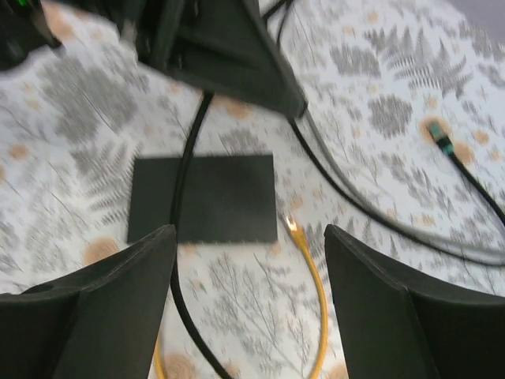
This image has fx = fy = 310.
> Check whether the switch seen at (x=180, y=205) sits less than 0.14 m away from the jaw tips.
nope
